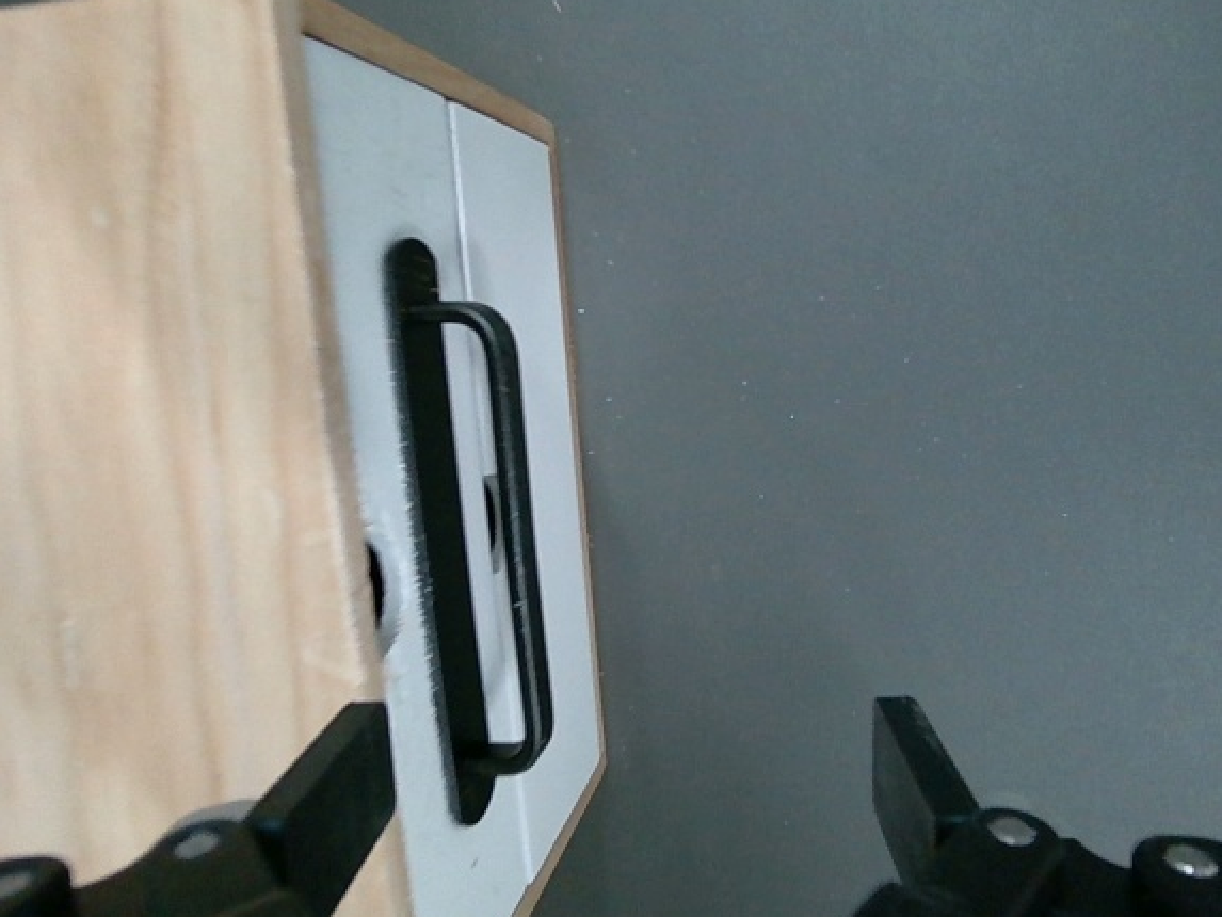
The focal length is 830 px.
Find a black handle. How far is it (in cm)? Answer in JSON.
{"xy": [474, 762], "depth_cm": 29.2}
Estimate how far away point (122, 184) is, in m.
0.221
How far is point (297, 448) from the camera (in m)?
0.225
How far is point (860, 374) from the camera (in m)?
0.401
